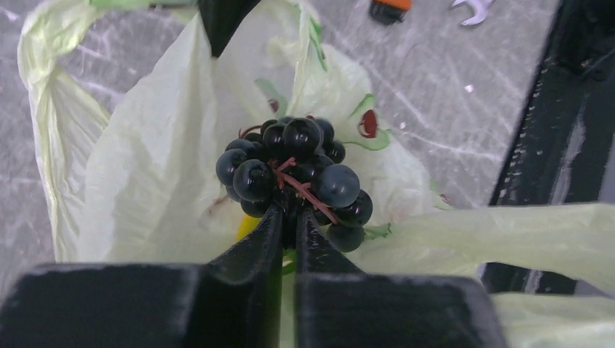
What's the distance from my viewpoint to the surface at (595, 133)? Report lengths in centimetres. Around 40.1 centimetres.
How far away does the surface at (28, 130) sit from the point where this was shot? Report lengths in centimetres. Roughly 34.9 centimetres from the viewpoint.
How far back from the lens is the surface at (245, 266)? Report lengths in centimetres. The depth is 7.8 centimetres.
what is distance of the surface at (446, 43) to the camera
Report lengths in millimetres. It's 411 millimetres away.
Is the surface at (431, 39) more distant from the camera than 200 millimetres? yes
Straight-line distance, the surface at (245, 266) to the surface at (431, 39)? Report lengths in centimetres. Just about 42.9 centimetres.
